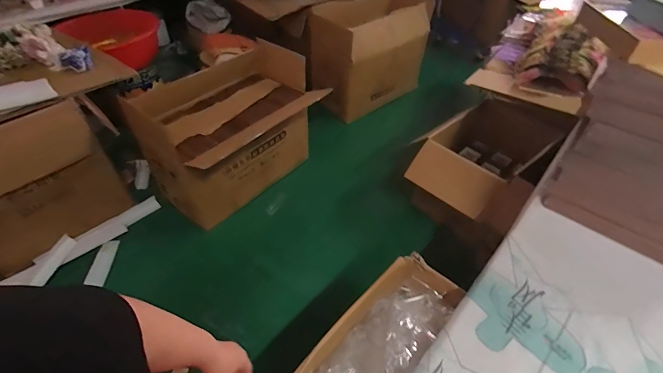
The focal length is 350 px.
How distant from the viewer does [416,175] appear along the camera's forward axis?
4.994 feet

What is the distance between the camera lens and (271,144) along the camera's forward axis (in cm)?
179.0

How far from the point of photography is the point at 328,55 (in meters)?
2.163

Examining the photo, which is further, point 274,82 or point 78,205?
point 274,82

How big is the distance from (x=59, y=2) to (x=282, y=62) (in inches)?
58.03

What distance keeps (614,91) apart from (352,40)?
59.79 inches

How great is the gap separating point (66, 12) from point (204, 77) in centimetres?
117.0

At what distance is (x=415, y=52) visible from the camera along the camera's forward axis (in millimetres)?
2347

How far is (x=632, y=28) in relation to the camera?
2.482 ft

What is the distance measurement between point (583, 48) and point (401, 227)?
1.126 metres

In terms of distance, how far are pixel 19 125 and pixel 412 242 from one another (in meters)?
1.672

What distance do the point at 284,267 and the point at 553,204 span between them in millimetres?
1143

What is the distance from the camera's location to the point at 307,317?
5.069ft

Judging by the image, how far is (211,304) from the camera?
5.165 ft

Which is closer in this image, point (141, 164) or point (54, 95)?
point (54, 95)

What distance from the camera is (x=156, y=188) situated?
1.810 metres

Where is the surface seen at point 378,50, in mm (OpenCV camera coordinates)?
(293, -841, 2182)

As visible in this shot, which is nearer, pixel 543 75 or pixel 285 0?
pixel 543 75

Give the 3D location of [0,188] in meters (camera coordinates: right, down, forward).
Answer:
(-1.260, 0.009, 1.346)

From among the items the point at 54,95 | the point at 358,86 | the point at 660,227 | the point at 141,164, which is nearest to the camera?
the point at 660,227

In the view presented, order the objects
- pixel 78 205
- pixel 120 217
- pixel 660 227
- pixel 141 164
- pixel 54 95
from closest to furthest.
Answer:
pixel 660 227
pixel 54 95
pixel 78 205
pixel 120 217
pixel 141 164

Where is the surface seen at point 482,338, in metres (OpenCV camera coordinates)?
(0.307, 0.307, 0.718)

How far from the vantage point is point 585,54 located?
61.24 inches
